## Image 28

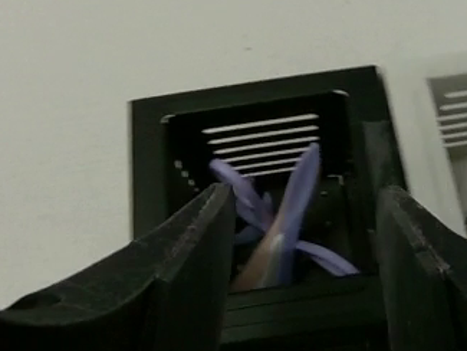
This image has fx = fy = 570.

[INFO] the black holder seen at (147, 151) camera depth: 9.2 inches.
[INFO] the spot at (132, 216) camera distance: 8.9 inches.
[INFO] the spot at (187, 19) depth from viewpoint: 16.0 inches.
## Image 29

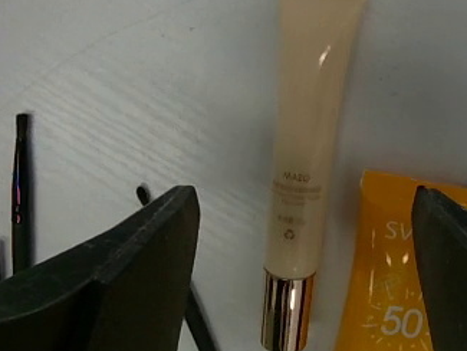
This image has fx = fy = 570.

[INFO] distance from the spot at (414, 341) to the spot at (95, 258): 5.2 inches.
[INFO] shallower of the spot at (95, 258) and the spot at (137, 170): The spot at (95, 258).
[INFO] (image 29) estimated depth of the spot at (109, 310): 3.5 inches.
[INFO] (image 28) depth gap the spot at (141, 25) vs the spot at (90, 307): 13.2 inches.
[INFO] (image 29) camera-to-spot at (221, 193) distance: 7.8 inches.
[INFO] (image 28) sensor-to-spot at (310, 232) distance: 12.6 inches.
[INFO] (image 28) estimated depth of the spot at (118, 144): 15.0 inches.
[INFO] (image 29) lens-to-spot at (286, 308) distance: 7.7 inches.
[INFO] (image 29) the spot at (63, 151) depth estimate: 7.8 inches.
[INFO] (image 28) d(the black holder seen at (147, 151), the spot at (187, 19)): 7.9 inches.
